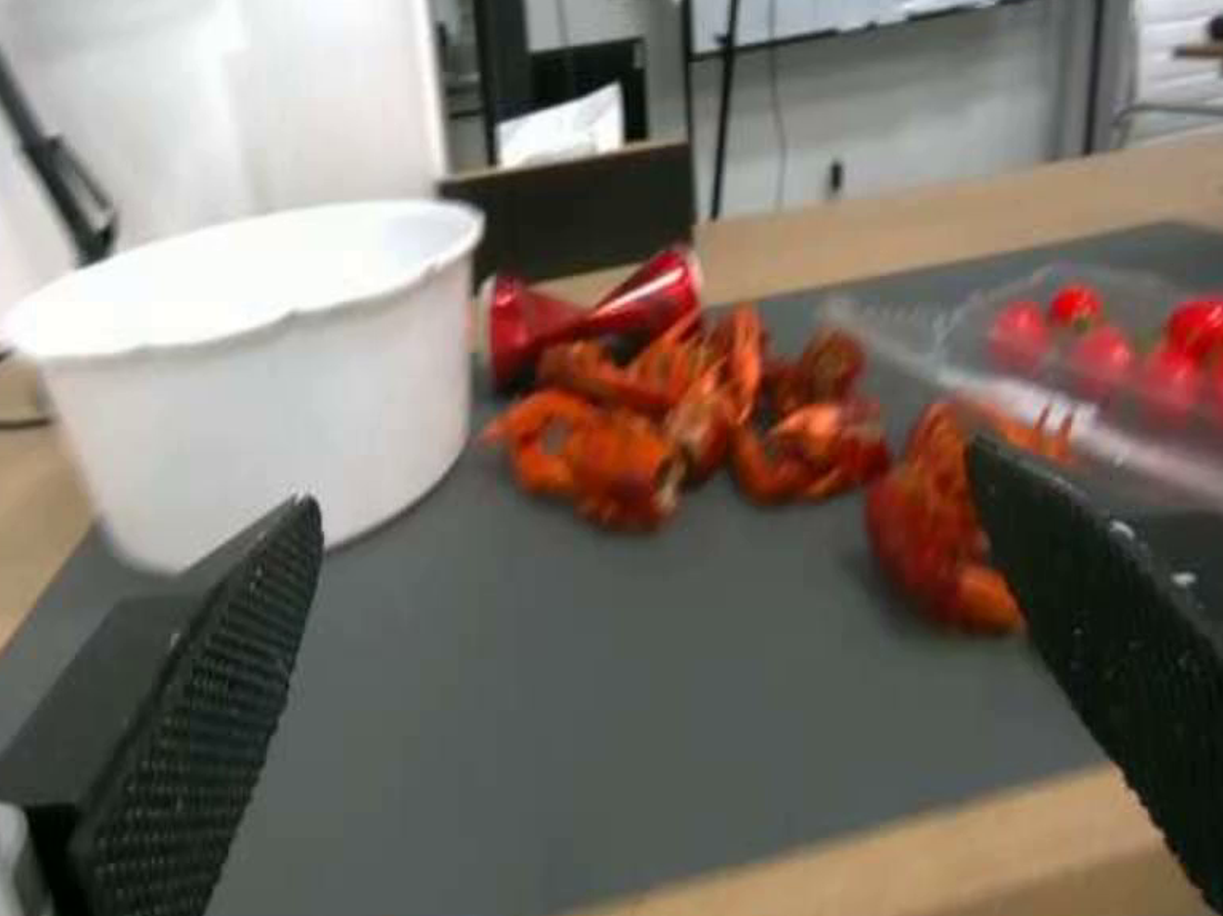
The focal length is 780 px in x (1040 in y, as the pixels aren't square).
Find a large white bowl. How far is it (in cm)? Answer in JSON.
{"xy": [256, 355], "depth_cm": 29.8}
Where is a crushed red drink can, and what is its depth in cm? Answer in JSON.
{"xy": [589, 315], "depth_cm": 44.6}
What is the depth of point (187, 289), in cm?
46.0
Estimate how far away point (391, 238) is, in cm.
47.4
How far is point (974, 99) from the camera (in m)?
2.87
